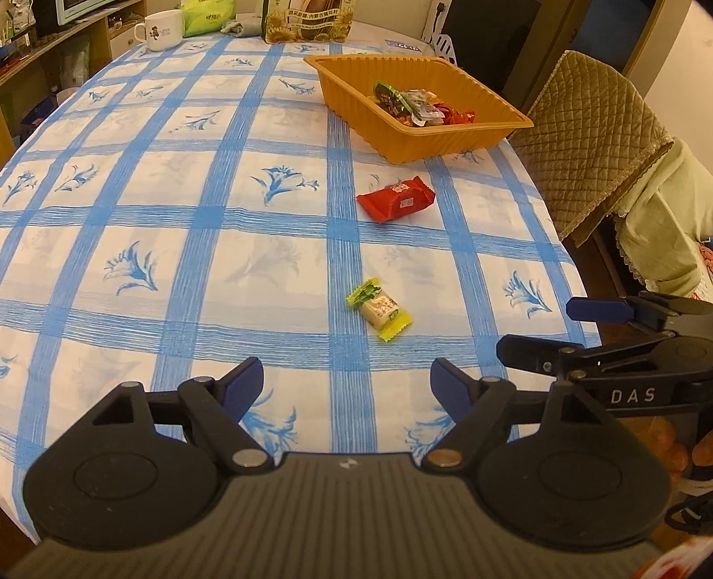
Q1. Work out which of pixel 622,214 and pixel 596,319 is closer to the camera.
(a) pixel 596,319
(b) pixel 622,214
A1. a

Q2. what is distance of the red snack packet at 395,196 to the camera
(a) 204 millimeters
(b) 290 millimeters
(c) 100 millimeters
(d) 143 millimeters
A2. b

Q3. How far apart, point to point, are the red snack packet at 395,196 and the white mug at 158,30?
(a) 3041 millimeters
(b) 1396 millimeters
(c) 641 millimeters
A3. c

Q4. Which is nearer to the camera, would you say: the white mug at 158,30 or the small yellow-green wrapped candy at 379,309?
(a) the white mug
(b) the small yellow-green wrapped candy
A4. b

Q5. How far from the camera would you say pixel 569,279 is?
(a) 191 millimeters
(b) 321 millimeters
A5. b

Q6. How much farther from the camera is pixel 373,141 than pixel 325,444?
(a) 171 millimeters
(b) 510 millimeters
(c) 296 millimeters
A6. a

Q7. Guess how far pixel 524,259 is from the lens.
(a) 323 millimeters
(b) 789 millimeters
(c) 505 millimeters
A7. a

